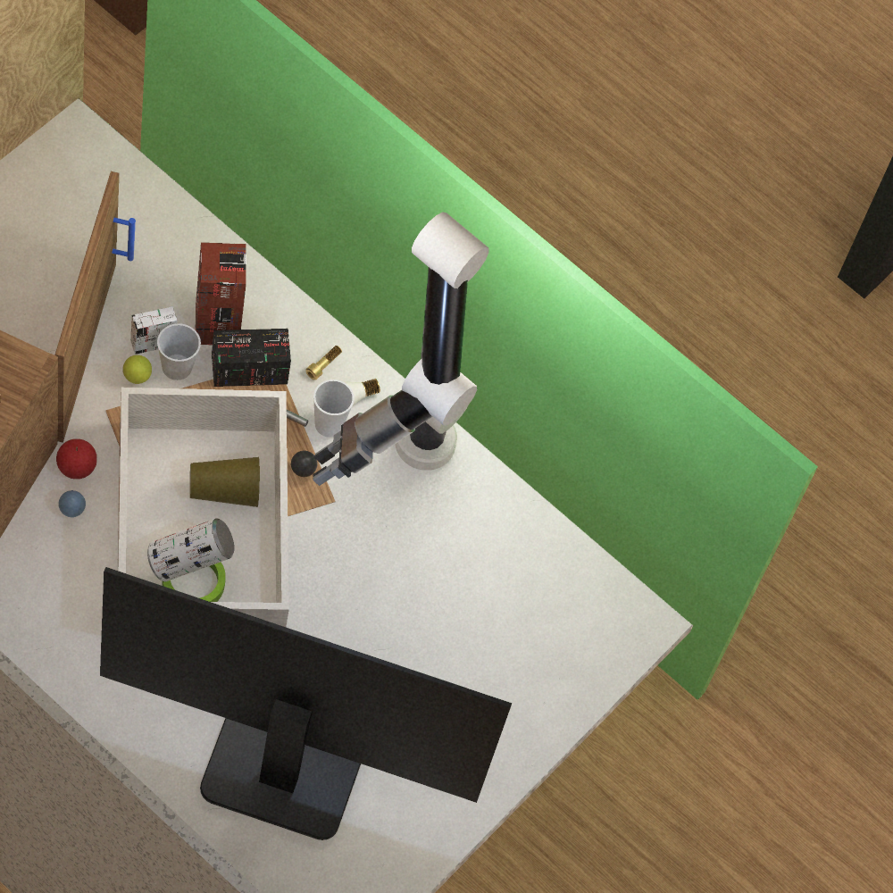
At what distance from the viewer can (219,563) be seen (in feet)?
15.203

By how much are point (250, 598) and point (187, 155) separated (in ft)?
3.413

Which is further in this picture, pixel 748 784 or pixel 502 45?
pixel 502 45

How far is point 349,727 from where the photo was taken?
4278 mm

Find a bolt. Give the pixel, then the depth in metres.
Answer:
[322,363], 4.833 metres

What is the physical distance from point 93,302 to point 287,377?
34.2 centimetres

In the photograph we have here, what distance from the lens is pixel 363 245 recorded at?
16.648 ft

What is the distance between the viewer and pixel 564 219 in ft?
18.898

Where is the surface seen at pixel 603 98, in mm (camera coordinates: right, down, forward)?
(314, -696, 5904)

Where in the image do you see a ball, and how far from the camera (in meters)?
(137, 369), 4.759 meters

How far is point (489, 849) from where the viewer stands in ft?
16.854

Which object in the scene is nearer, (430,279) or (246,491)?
(430,279)

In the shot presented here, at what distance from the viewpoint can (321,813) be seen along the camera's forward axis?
14.702 ft

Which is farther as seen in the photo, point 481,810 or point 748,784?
point 748,784

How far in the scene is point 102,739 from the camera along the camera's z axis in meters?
4.505

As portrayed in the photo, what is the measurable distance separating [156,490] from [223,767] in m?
0.484

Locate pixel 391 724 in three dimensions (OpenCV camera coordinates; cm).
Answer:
(-7.9, 39.8, 422.4)

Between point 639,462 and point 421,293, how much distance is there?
48.9cm

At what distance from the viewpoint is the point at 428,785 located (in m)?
4.373
